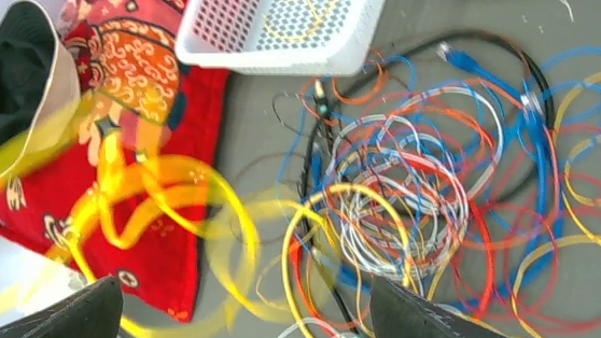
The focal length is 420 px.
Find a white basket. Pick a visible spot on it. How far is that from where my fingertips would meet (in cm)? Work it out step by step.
Where the fingertips would meet: pixel (245, 285), depth: about 14.9 cm
White basket: pixel (246, 26), depth: about 60.7 cm
Ahead = object depth - fingertip depth = 60.7 - 14.9 = 45.8 cm
Right of the fingertips: about -1.1 cm
Down from the fingertips: about -31.3 cm
Distance = sqrt(ahead^2 + right^2 + down^2) = sqrt(45.8^2 + (-1.1)^2 + (-31.3)^2) = 55.5 cm
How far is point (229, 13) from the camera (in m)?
0.587
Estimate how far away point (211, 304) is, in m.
0.562
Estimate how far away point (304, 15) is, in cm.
57.1
